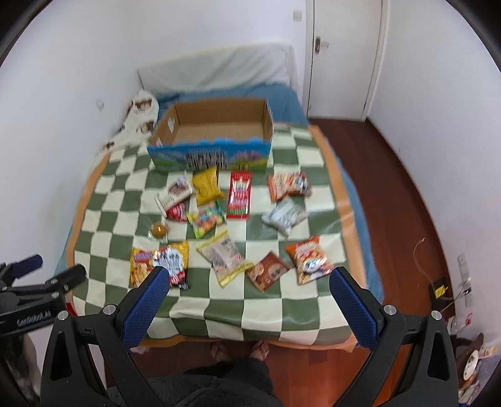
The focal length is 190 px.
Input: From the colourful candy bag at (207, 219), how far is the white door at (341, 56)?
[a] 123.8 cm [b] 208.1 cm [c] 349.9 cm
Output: b
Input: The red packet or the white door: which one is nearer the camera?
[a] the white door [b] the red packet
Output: b
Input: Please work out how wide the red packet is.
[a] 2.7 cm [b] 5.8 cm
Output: b
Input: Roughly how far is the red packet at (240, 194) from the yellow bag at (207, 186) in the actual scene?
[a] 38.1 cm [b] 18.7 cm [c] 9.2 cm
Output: c
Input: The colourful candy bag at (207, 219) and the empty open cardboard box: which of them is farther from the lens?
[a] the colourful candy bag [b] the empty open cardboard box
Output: b
